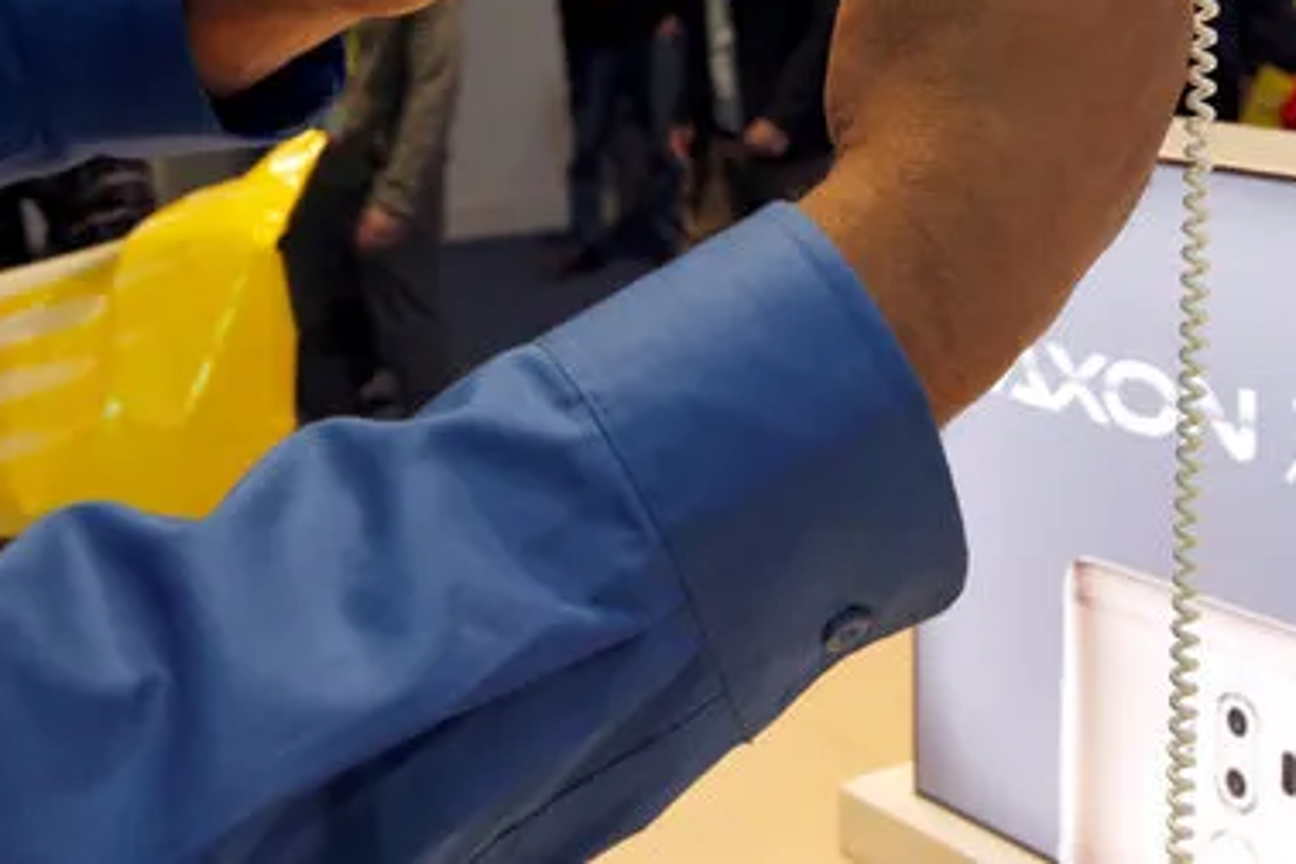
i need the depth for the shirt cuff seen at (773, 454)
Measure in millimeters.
757 mm or so.

